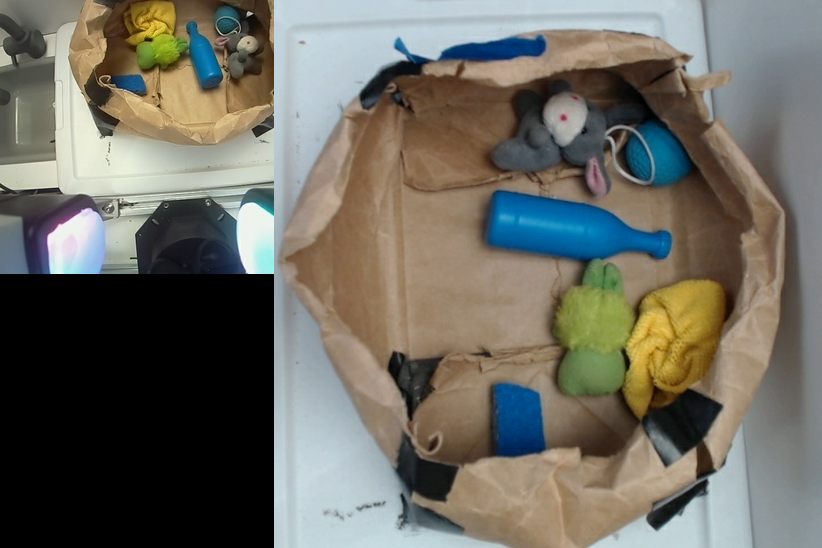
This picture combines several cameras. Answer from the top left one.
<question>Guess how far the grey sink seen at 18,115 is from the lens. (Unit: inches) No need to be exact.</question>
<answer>approx. 15 inches</answer>
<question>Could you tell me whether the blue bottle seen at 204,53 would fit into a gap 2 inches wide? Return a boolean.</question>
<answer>true</answer>
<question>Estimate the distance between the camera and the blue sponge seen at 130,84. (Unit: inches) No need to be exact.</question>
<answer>approx. 11 inches</answer>
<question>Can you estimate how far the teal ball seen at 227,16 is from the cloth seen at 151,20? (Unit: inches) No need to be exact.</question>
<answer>approx. 4 inches</answer>
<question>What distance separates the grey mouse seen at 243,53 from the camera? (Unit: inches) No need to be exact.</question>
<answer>approx. 10 inches</answer>
